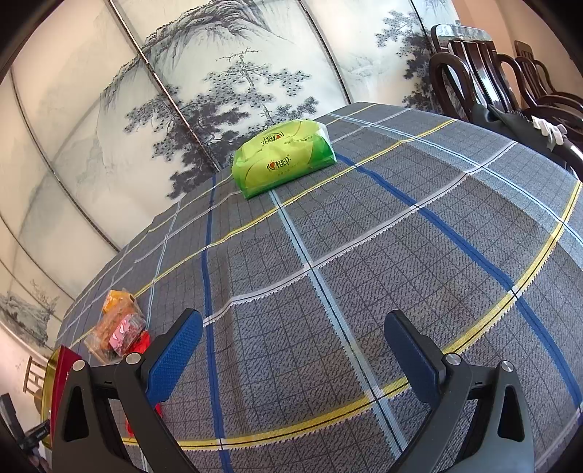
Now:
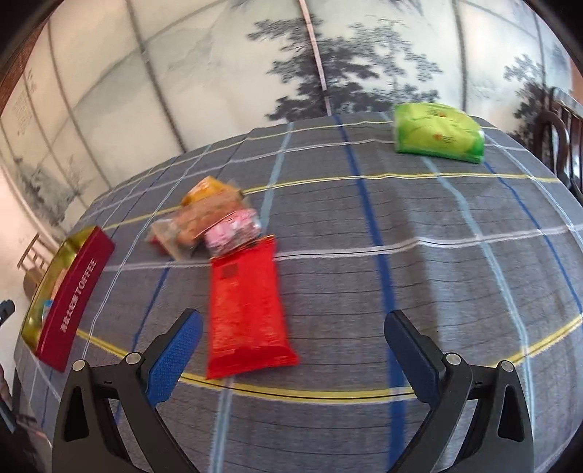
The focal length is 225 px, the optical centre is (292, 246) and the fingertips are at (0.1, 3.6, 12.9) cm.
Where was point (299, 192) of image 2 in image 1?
[168, 281]
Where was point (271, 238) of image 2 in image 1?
[147, 331]
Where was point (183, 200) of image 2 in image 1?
[102, 313]
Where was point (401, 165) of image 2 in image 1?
[246, 215]
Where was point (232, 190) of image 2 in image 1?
[126, 296]
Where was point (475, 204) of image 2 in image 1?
[312, 223]
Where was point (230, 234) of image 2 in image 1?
[121, 337]
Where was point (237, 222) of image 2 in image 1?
[122, 328]
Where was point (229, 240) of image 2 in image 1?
[122, 342]
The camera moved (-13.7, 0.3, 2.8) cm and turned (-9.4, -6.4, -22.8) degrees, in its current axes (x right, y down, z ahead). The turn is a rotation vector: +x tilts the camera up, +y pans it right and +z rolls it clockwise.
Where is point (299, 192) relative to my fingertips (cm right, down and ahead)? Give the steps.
In image 1: (168, 281)
Lens distortion: too large to triangulate
Depth: about 24.9 cm
Right of the camera = (x - centre x) * depth / focal length = (299 - 292) * 24.9 / 225 = 0.8 cm
Down from the camera = (y - centre y) * depth / focal length = (192 - 246) * 24.9 / 225 = -6.0 cm
From the fingertips = (right, down, depth) - fingertips = (0.8, -6.0, 24.9) - (0.1, 3.6, 12.9) = (0.7, -9.6, 12.0) cm
If I closed now, would that point be between the fingertips? no
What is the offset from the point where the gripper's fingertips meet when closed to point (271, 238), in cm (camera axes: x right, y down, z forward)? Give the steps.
In image 1: (147, 331)
Lens distortion: too large to triangulate
Depth: about 19.7 cm
Right of the camera = (x - centre x) * depth / focal length = (271 - 292) * 19.7 / 225 = -1.8 cm
Down from the camera = (y - centre y) * depth / focal length = (238 - 246) * 19.7 / 225 = -0.7 cm
From the fingertips = (right, down, depth) - fingertips = (-1.8, -0.7, 19.7) - (0.1, 3.6, 12.9) = (-1.9, -4.3, 6.8) cm
If I closed now, would that point be between the fingertips? no
